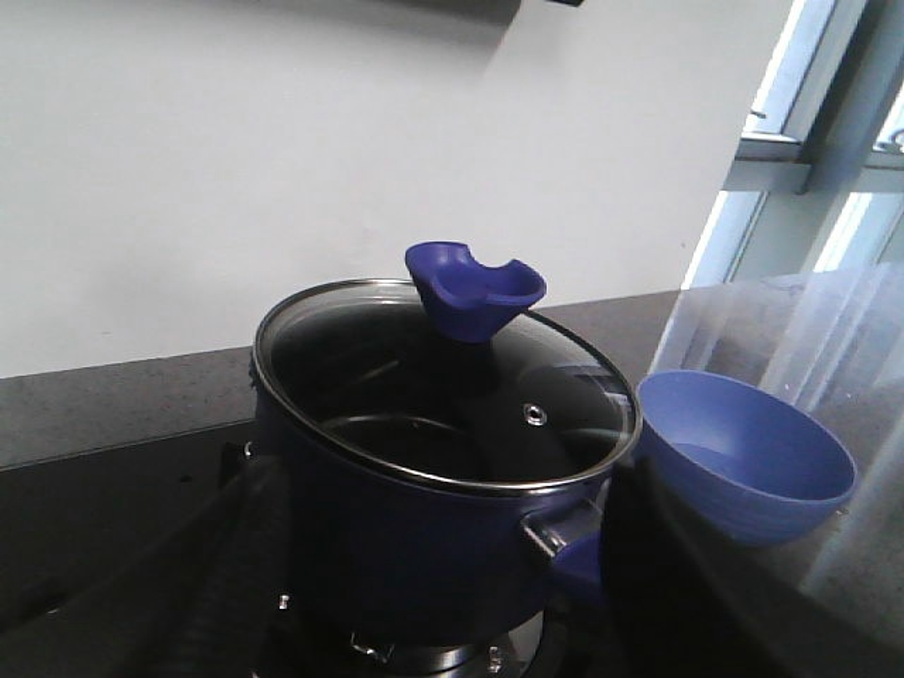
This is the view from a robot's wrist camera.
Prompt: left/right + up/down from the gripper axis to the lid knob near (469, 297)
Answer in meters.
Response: Right: 0.010 m; down: 0.023 m.

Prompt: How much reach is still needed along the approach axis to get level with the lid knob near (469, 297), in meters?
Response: 0.173 m.

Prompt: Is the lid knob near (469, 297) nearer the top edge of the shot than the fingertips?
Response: Yes.

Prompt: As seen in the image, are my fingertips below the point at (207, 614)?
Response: No.

